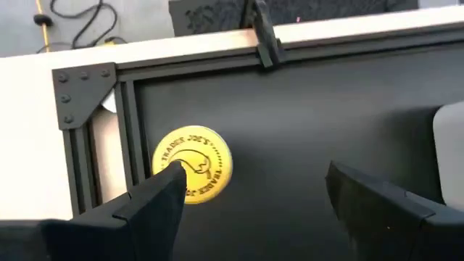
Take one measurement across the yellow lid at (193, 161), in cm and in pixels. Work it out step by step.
Actual span ≈ 4.8 cm
Opposite edges: (165, 136), (223, 188)
Span in the image = √((223 − 165)² + (188 − 136)²) = 78 px
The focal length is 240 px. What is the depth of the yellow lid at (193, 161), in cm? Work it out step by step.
Distance = focal length × actual span ÷ span in the image = 240 × 4.8 ÷ 78 = 14.8 cm
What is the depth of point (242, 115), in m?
0.255
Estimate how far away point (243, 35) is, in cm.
25.1
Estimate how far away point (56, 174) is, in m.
0.243
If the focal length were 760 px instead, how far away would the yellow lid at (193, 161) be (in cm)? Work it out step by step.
Distance = focal length × actual span ÷ span in the image = 760 × 4.8 ÷ 78 = 46.8 cm
